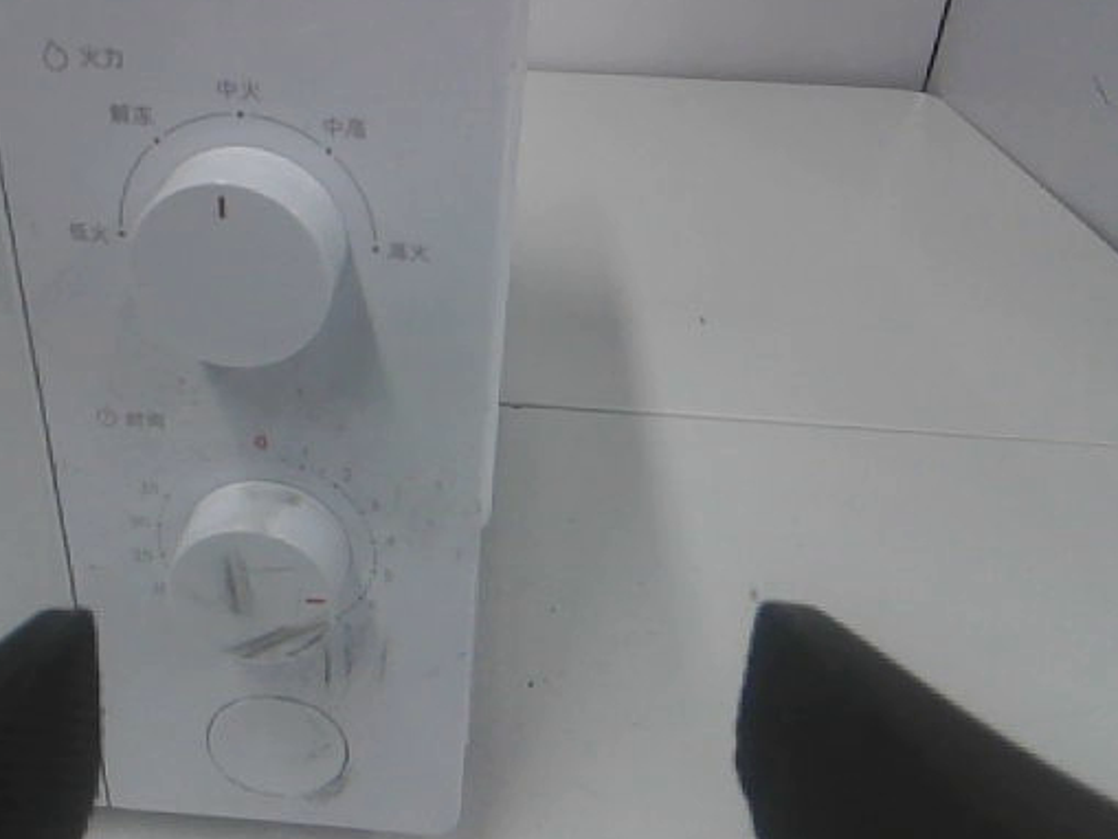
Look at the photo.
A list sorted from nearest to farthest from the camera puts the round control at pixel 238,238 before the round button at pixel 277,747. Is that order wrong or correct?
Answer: correct
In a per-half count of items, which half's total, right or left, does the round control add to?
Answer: left
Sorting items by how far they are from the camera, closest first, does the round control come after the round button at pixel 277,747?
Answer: no
